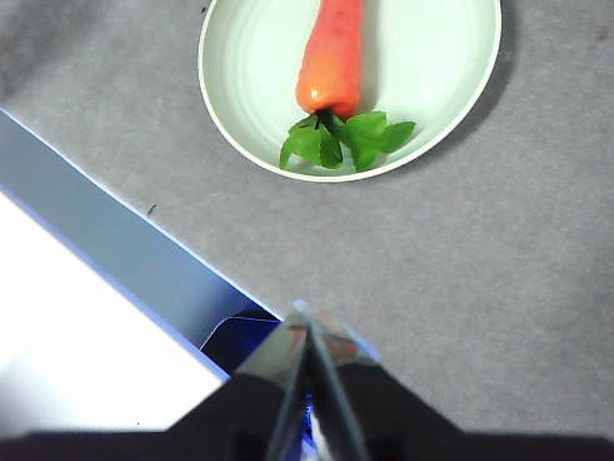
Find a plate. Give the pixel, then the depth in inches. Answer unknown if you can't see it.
(x=438, y=28), 14.6 in
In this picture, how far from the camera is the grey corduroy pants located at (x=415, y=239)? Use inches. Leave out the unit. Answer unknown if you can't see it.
unknown
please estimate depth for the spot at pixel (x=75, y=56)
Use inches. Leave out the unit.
17.7
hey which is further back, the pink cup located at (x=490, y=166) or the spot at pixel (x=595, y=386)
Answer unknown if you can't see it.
unknown
